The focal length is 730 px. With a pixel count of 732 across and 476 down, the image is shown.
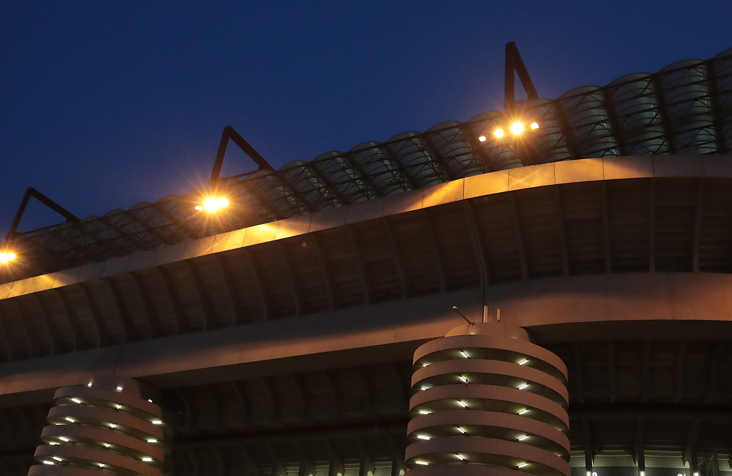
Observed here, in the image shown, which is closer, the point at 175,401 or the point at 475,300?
the point at 475,300

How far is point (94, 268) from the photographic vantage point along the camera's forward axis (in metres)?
60.6

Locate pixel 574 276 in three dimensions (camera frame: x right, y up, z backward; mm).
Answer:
(12932, -2424, -43810)

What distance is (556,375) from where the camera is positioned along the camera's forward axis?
4130cm

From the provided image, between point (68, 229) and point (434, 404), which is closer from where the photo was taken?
point (434, 404)

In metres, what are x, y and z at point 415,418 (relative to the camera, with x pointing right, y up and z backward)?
(2.91, -10.40, -41.00)

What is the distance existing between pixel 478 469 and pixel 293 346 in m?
18.4

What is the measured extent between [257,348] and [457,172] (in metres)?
19.1

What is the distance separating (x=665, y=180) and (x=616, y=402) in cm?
1624

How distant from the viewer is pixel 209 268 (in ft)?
182

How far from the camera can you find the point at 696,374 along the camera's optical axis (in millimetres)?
45564

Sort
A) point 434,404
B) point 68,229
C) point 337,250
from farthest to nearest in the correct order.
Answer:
point 68,229, point 337,250, point 434,404

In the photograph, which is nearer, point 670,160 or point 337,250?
point 670,160

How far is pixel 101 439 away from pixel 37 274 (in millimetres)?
18607

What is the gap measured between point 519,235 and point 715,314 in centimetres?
1230

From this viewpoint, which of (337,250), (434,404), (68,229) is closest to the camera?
(434,404)

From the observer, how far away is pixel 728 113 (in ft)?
131

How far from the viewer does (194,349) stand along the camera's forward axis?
56269 mm

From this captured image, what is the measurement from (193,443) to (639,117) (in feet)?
156

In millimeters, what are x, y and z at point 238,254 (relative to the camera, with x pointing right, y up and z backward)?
(-8936, -1311, -53397)

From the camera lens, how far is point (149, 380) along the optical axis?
2294 inches

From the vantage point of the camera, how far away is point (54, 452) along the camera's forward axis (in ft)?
182

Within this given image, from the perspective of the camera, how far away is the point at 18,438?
245ft
